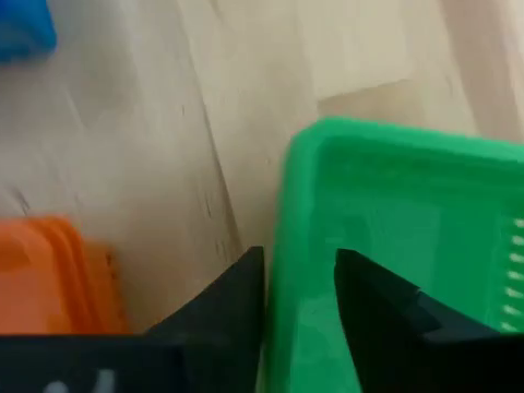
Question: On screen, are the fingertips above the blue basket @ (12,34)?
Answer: no

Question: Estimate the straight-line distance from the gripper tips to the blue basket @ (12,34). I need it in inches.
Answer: about 5 in

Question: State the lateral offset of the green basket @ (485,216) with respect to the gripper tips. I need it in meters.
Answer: right by 0.08 m

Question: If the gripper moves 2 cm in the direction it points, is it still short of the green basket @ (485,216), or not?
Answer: yes

